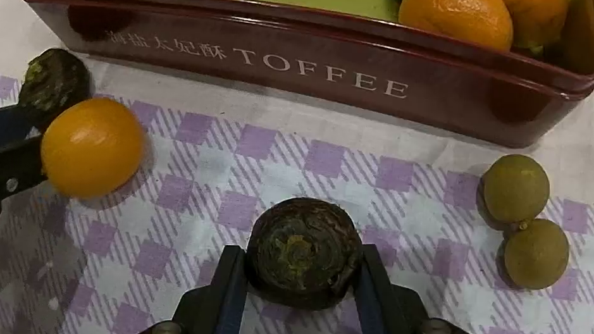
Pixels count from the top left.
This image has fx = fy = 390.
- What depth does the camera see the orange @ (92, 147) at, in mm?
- 121 mm.
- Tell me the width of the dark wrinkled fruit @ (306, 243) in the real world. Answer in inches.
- 1.3 in.
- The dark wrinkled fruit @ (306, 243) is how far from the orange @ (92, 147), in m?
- 0.079 m.
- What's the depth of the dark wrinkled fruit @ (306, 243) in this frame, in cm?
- 10.9 cm.
